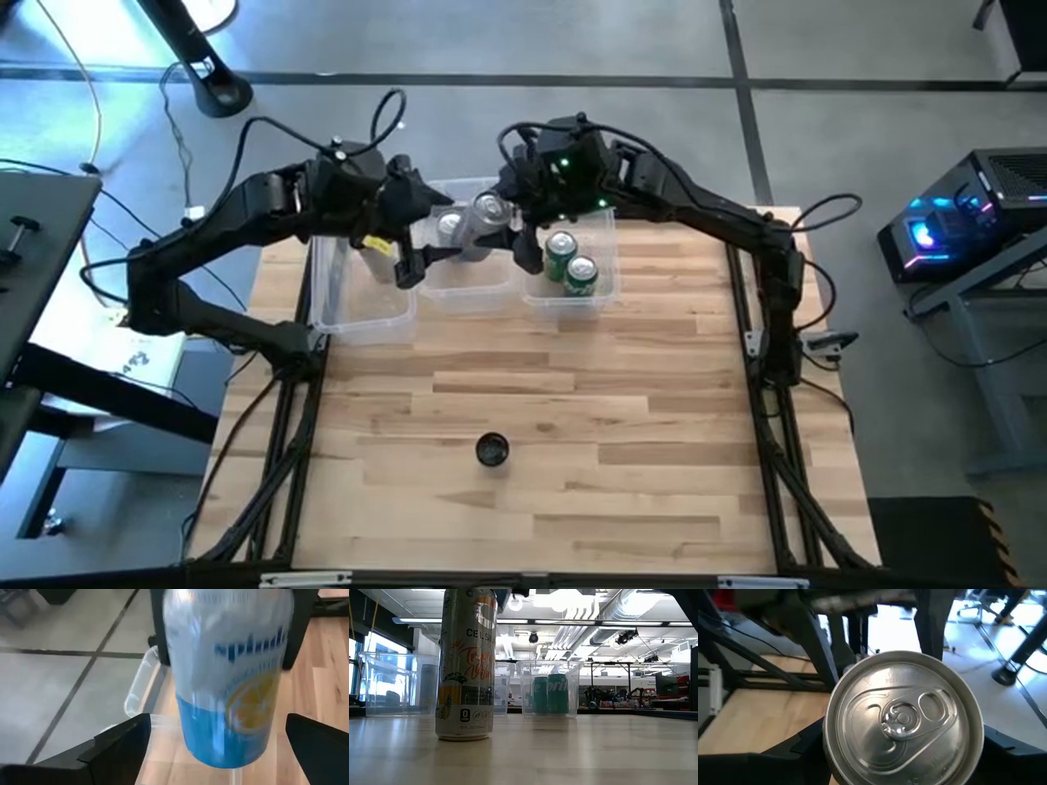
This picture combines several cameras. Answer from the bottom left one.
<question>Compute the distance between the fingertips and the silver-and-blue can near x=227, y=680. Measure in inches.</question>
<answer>1.0 inches</answer>
